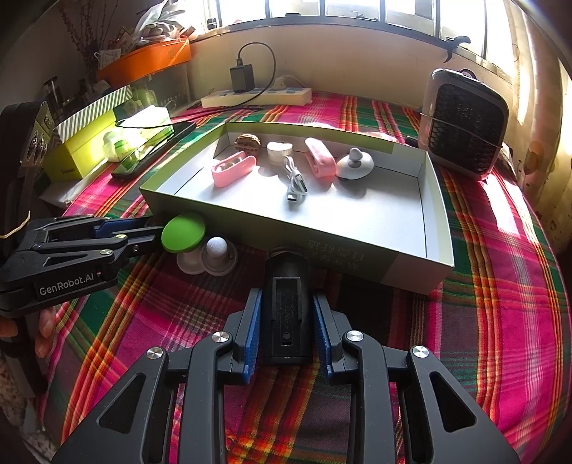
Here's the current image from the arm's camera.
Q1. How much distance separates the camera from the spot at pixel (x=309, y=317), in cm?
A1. About 10.4 cm.

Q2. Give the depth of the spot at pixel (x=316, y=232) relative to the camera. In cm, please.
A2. Depth: 11.9 cm.

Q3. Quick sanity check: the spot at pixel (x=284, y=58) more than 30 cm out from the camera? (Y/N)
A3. Y

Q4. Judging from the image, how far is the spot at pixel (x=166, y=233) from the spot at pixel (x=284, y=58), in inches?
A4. Estimated: 21.0 in.

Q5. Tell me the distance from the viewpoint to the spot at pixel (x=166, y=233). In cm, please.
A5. 13.3 cm, roughly.

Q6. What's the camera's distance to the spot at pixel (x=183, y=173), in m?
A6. The camera is 0.208 m from the spot at pixel (x=183, y=173).

